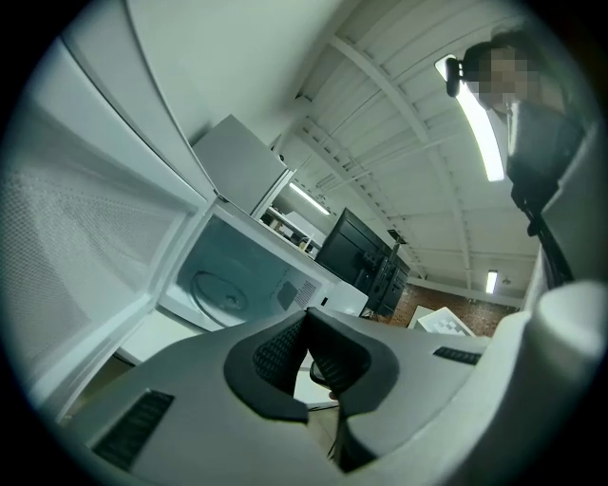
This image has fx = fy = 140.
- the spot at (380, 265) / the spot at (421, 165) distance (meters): 1.77
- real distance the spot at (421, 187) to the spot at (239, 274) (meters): 2.94
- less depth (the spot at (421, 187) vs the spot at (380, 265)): spot at (380, 265)
